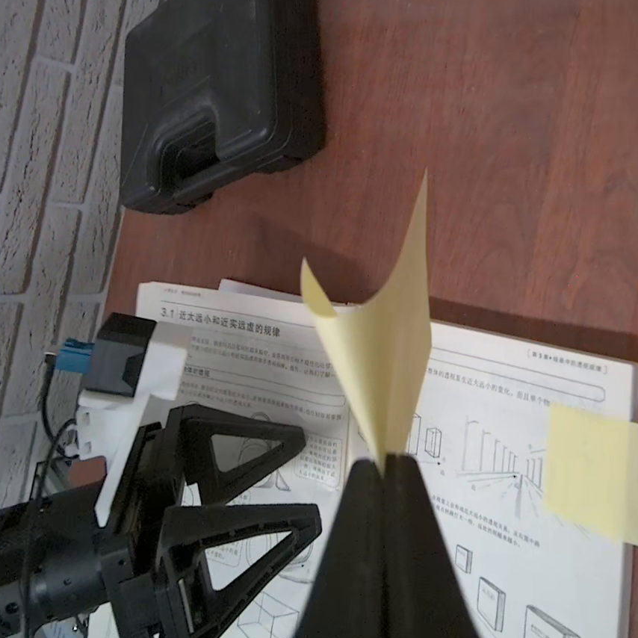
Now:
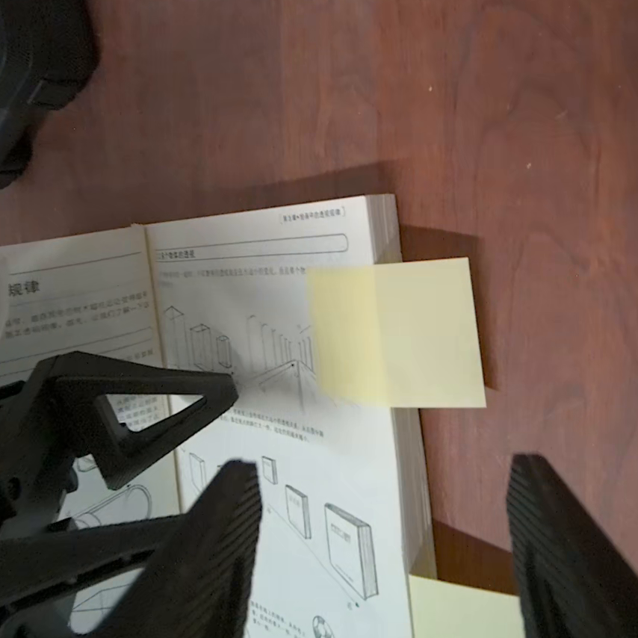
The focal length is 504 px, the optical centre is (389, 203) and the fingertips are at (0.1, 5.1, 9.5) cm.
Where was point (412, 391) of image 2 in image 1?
out of view
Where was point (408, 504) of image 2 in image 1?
[621, 628]
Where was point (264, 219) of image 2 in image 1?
[508, 346]
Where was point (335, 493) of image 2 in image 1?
[541, 598]
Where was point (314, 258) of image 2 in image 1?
[561, 396]
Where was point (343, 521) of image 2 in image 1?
[546, 626]
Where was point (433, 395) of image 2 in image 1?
out of view
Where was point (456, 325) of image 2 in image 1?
out of view
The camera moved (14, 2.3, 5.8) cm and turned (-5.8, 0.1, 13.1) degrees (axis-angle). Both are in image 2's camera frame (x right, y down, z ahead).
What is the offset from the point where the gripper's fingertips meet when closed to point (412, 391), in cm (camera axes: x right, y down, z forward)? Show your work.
Match in image 1: out of view, so can't triangulate
Depth ~ 19.4 cm
Right of the camera ~ 0.9 cm
Down from the camera ~ 6.8 cm
Offset = (right, down, depth) - fingertips = (0.9, 6.8, 19.4) - (0.1, 5.1, 9.5) = (0.8, 1.7, 9.9) cm
Is that point where the fingertips would close? no
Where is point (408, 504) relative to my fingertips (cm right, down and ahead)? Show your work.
Match in image 1: (621, 628)
Lens distortion: small
Corrected for the turn = (621, 628) rotated by (5.8, -0.1, -13.1) degrees = (682, 490)
Disparity in x = 682 - 408 = 274 px
Pixels from centre = 682 - 389 = 293 px
Depth = (focal length * move right - pixels from centre * move ahead) / disparity = (504 * 14 - 293 * 5.8) / 274 = (7056 - 1699.4) / 274 = 5356.6 / 274 = 19.5 cm
Right of the camera ~ 0.8 cm
Down from the camera ~ 10.9 cm
Offset = (right, down, depth) - fingertips = (0.8, 10.9, 19.5) - (0.1, 5.1, 9.5) = (0.7, 5.8, 10.0) cm
Is that point where the fingertips would close? no
